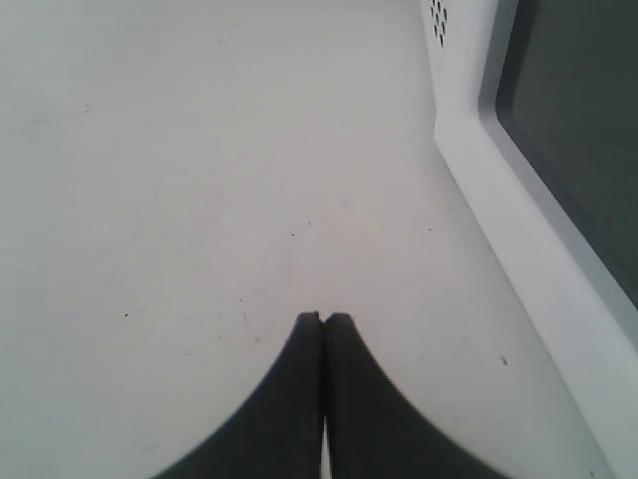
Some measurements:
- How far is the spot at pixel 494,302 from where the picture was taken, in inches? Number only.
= 10.2
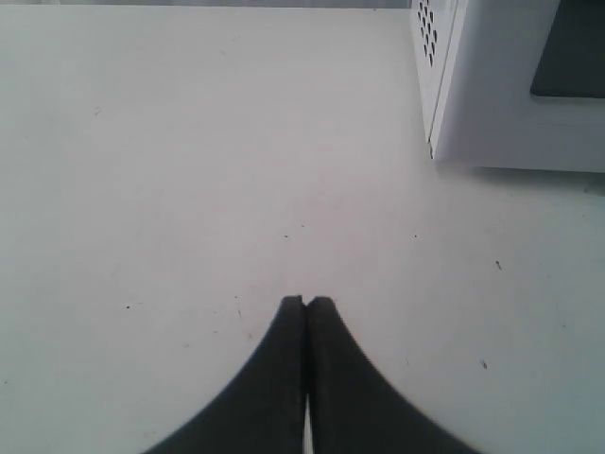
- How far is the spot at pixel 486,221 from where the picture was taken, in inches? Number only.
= 12.4
